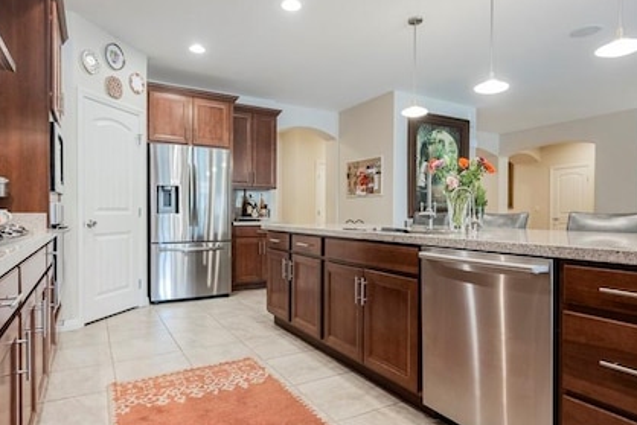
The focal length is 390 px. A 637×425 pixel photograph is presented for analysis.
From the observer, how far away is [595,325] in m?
1.32

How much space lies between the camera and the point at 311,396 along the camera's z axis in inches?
86.5

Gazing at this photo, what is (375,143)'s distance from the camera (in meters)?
5.74

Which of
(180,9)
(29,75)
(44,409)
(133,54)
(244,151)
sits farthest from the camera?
(244,151)

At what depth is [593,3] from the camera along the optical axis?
3.22 metres

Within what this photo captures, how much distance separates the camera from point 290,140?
309 inches

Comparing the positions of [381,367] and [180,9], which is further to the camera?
[180,9]

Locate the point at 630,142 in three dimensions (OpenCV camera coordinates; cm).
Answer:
(493, -111, 645)

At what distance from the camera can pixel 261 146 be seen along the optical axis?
18.0ft

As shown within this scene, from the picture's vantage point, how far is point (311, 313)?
2.83 metres

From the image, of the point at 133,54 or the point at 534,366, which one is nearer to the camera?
the point at 534,366

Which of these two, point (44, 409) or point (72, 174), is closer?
point (44, 409)

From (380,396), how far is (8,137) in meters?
2.76

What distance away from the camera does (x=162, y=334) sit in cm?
323

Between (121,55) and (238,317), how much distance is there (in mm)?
2792

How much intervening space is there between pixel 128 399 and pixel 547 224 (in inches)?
363

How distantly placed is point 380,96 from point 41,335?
4.93m

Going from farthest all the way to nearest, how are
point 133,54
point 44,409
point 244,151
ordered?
point 244,151, point 133,54, point 44,409

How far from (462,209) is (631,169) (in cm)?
576

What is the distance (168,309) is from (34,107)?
231cm

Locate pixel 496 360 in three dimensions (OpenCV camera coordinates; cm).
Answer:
(71, 59, 161)

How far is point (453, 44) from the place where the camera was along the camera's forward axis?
13.1ft

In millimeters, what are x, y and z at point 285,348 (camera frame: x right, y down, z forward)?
(-252, 1024, 2967)
